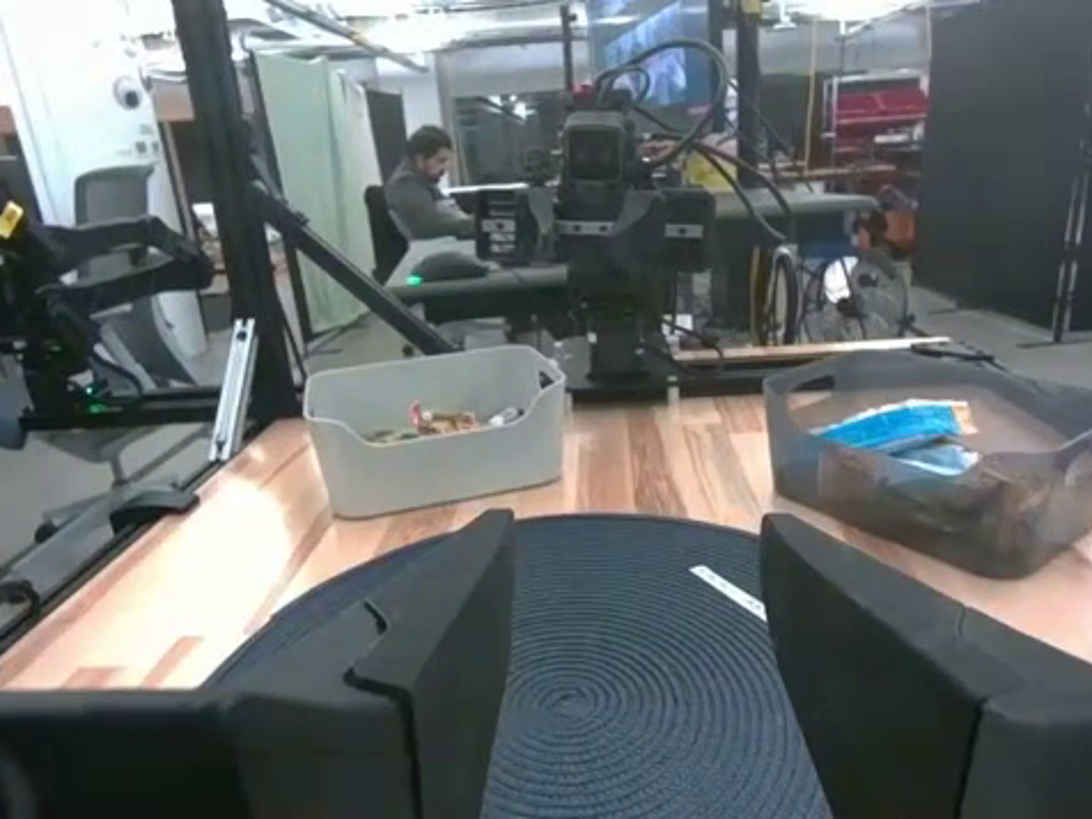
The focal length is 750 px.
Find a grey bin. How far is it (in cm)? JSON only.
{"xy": [466, 464], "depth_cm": 55.6}
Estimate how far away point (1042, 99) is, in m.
3.806
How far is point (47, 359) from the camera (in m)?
0.781
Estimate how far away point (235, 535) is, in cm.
53.9
